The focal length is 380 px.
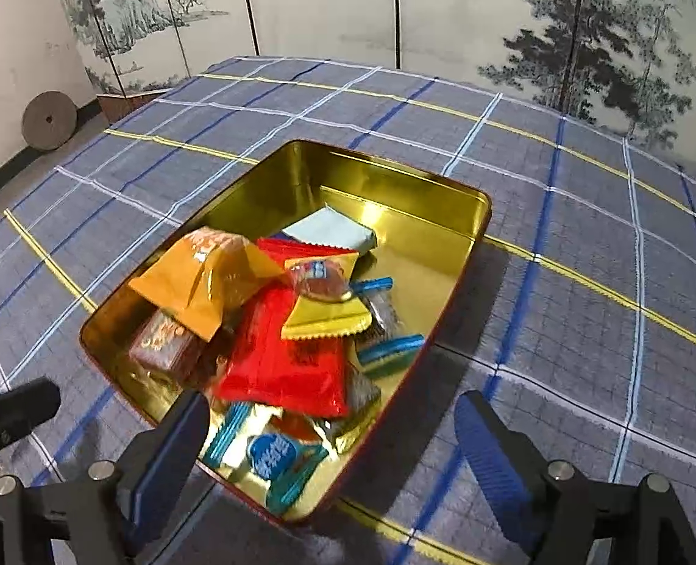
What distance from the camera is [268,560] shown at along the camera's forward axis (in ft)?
0.48

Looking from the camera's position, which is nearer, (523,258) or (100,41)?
(523,258)

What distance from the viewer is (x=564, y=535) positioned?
52 millimetres

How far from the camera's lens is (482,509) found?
160 mm

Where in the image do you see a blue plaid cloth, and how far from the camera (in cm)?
[612,356], 21.0 cm

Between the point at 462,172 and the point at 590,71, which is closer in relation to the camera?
the point at 462,172

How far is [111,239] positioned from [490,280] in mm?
338

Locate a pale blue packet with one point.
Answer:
(334, 231)

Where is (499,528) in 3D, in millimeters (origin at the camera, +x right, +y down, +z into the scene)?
(80, 126, 152)

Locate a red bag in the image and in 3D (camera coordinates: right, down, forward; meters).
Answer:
(281, 361), at (-0.031, 0.037, 0.172)

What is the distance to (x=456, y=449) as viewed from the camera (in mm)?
183

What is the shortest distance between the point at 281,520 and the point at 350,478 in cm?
6.0

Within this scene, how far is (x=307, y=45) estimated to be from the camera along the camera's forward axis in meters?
1.04

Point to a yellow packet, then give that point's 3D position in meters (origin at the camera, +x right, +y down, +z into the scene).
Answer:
(328,323), at (-0.009, 0.019, 0.173)

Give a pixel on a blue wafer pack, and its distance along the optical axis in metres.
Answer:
(276, 453), 0.162 metres

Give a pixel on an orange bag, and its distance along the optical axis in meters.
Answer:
(203,283), 0.167 meters

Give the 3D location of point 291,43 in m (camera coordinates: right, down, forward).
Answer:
(-0.178, -0.792, 1.049)

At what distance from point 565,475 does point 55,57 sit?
3.26 meters

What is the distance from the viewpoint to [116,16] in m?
1.17

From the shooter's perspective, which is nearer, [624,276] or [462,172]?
[624,276]

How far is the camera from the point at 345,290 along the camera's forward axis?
7.08 inches

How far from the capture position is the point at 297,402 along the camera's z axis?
16.3cm

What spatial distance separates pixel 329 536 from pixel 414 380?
3.98 inches
